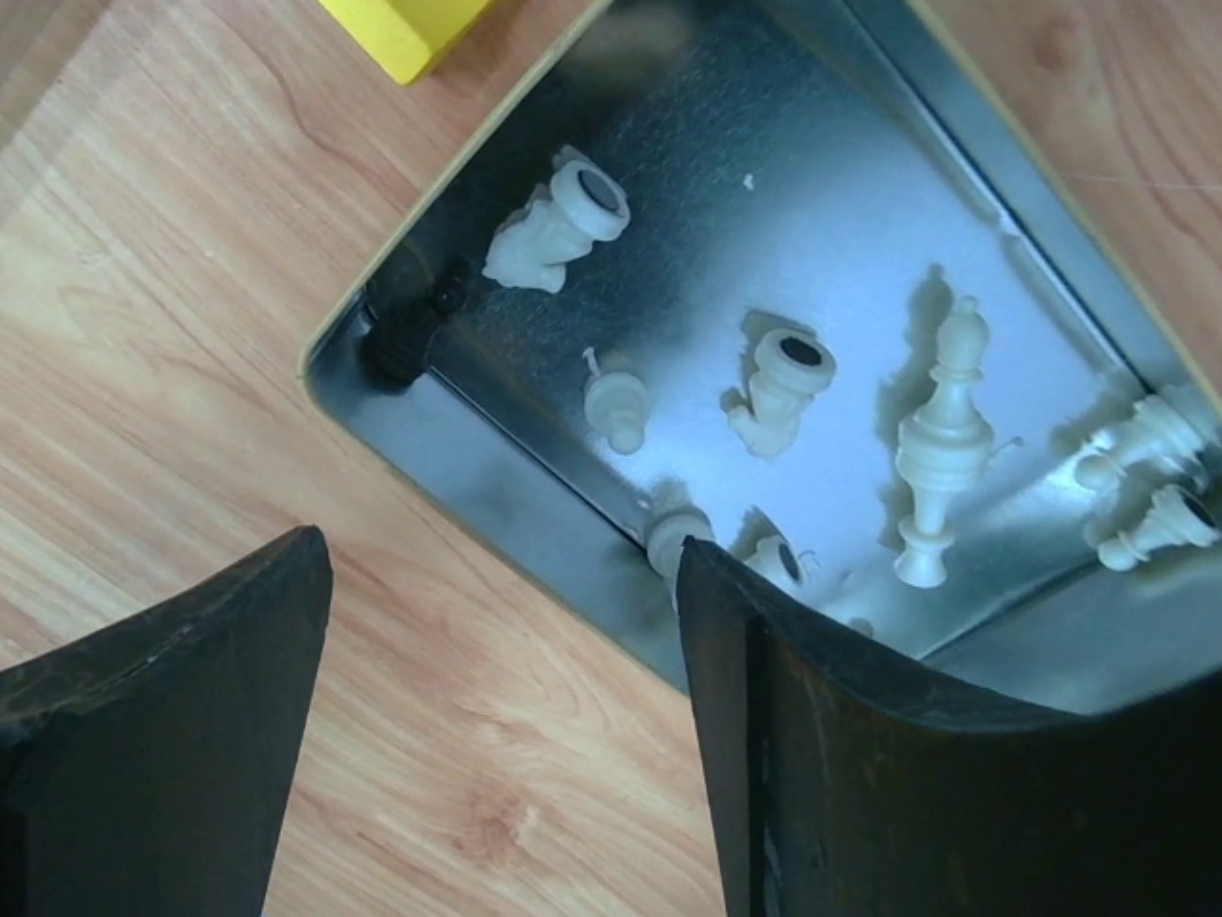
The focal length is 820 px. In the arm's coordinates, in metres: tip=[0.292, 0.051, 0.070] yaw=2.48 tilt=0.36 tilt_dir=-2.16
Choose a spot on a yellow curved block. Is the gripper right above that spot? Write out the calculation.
Yellow curved block: pixel (424, 37)
Spot straight below the gripper: (517, 405)
Error right in the picture ~ -0.013 m
Error up in the picture ~ 0.084 m
Picture right, in the arm's axes = (cos(yaw), sin(yaw)) = (cos(2.48), sin(2.48)) = (-0.789, 0.614)
Picture up, in the arm's axes = (-sin(yaw), cos(yaw)) = (-0.614, -0.789)
Move = error right * picture right + error up * picture up = -0.013 * (-0.789, 0.614) + 0.084 * (-0.614, -0.789) = (-0.041, -0.074) m
New position = tip + move = (0.292, 0.051) + (-0.041, -0.074) = (0.251, -0.023) m
Distance to move = sqrt((-0.041)**2 + (-0.074)**2) = 0.085 m
Lined up (within 0.02 m)? 0.085 >= 0.02, so no
